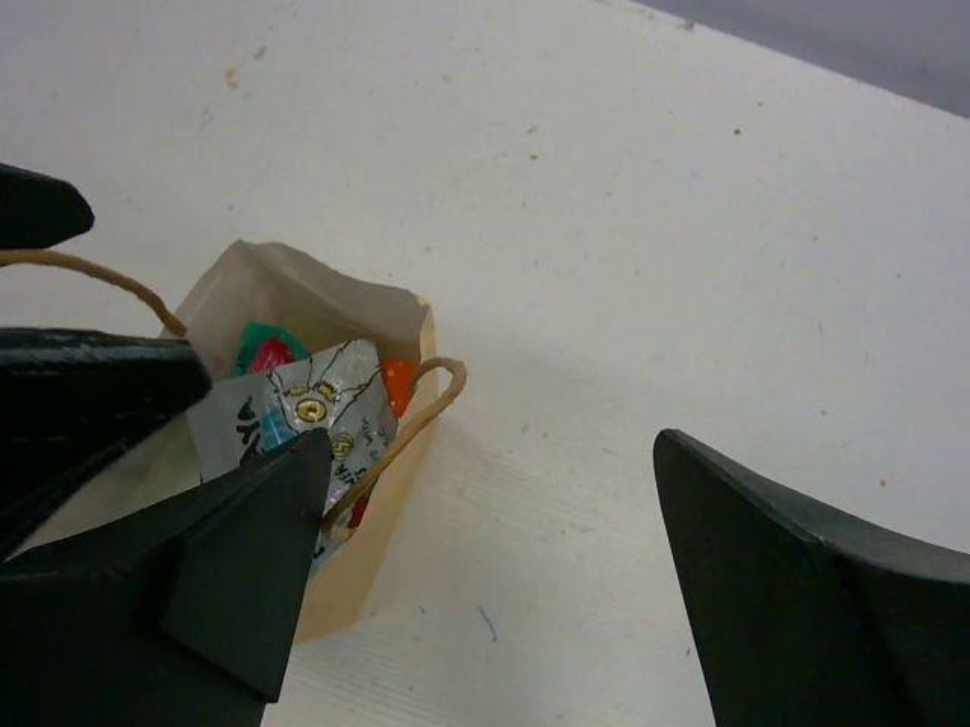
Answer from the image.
**Question:** How far does the red pkt at (396,370) sit to either side of the jaws?
**Answer:** 4.6 cm left

**Question:** fingertips to the red pkt at (396,370), forward component along the approach axis only?
**Answer:** 9.7 cm

